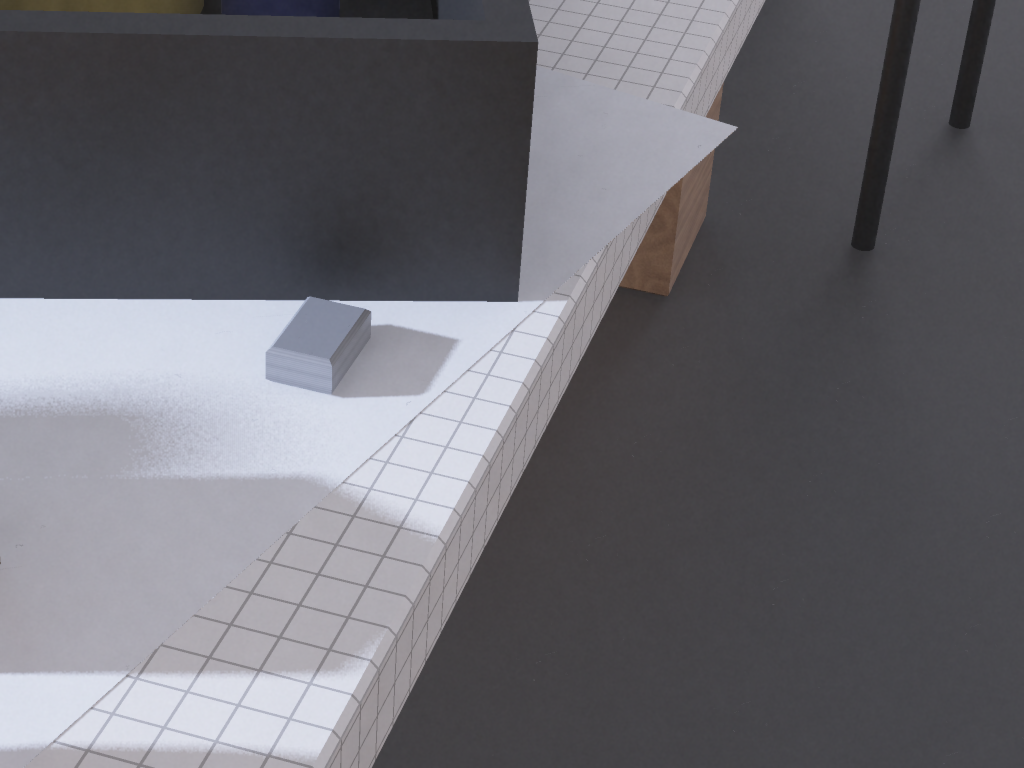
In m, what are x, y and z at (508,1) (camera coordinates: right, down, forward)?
(-0.001, -0.097, 0.535)

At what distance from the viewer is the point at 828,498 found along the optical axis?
6.824ft

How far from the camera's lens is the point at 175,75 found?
512 millimetres

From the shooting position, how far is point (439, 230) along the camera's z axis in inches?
21.40

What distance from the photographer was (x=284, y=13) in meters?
0.667

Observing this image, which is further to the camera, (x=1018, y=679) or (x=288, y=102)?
(x=1018, y=679)

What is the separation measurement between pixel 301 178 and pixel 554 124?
0.134m

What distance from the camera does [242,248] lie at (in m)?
0.541

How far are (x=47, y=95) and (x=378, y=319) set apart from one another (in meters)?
0.101

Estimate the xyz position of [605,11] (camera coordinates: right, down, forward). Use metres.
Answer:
(0.032, -0.127, 0.718)

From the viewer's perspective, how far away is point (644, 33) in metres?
0.705

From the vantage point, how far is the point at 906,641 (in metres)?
1.907

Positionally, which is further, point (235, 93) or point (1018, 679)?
point (1018, 679)

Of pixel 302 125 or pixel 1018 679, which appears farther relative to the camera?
pixel 1018 679

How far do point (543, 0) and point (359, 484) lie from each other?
11.20 inches

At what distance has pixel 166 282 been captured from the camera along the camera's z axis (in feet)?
1.788

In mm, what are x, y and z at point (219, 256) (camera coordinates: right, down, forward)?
(-75, -33, 542)

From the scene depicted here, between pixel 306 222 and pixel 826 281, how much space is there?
1936 mm

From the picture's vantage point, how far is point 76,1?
64.4 cm

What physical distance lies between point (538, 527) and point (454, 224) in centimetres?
147.9

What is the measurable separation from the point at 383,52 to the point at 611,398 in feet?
5.559
